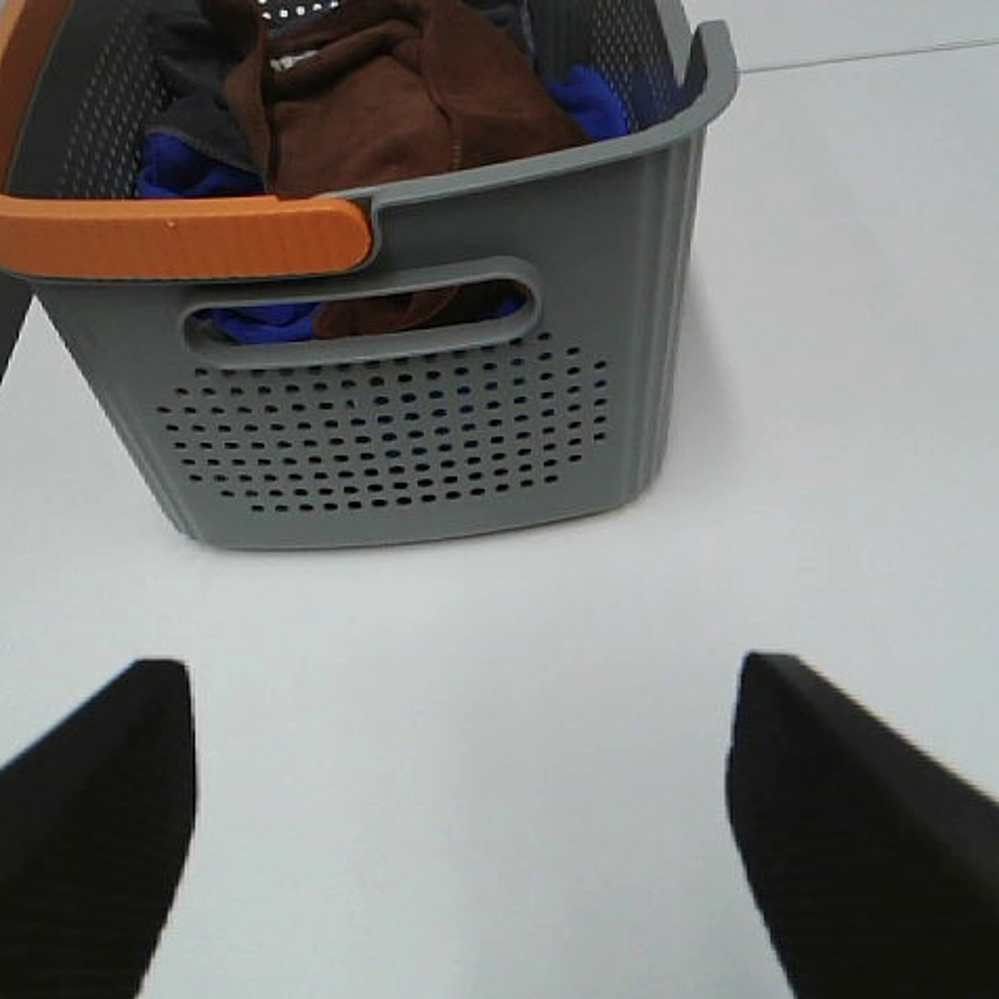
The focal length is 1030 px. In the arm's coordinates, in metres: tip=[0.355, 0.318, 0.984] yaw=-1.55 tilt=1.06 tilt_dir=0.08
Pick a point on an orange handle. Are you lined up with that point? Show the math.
Orange handle: pixel (131, 221)
Going straight down, the gripper lands: below the image
Error right in the image ≈ -0.106 m
Error up in the image ≈ 0.206 m
Image right, in the arm's axes = (cos(yaw), sin(yaw)) = (cos(-1.55), sin(-1.55)) = (0.021, -1.000)
Image up, in the arm's axes = (-sin(yaw), cos(yaw)) = (1.000, 0.021)
Move = error right × image right + error up × image up = -0.106 × (0.021, -1.000) + 0.206 × (1.000, 0.021) = (0.204, 0.110) m
Goal = tip + move = (0.355, 0.318) + (0.204, 0.110) = (0.559, 0.428) m
Distance to move = √(0.204² + 0.110²) = 0.232 m
Lined up (within 0.02 m)? 0.232 ≥ 0.02, so no
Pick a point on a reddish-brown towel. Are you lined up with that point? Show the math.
Reddish-brown towel: pixel (391, 108)
Going straight down, the gripper lands: below the image
Error right in the image ≈ -0.041 m
Error up in the image ≈ 0.372 m
Image right, in the arm's axes = (cos(yaw), sin(yaw)) = (cos(-1.55), sin(-1.55)) = (0.021, -1.000)
Image up, in the arm's axes = (-sin(yaw), cos(yaw)) = (1.000, 0.021)
Move = error right × image right + error up × image up = -0.041 × (0.021, -1.000) + 0.372 × (1.000, 0.021) = (0.371, 0.049) m
Goal = tip + move = (0.355, 0.318) + (0.371, 0.049) = (0.726, 0.367) m
Distance to move = √(0.371² + 0.049²) = 0.374 m
Lined up (within 0.02 m)? 0.374 ≥ 0.02, so no
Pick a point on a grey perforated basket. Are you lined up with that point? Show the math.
Grey perforated basket: pixel (424, 431)
Going straight down, the gripper lands: below the image
Error right in the image ≈ -0.028 m
Error up in the image ≈ 0.210 m
Image right, in the arm's axes = (cos(yaw), sin(yaw)) = (cos(-1.55), sin(-1.55)) = (0.021, -1.000)
Image up, in the arm's axes = (-sin(yaw), cos(yaw)) = (1.000, 0.021)
Move = error right × image right + error up × image up = -0.028 × (0.021, -1.000) + 0.210 × (1.000, 0.021) = (0.209, 0.032) m
Goal = tip + move = (0.355, 0.318) + (0.209, 0.032) = (0.564, 0.350) m
Distance to move = √(0.209² + 0.032²) = 0.211 m
Lined up (within 0.02 m)? 0.211 ≥ 0.02, so no
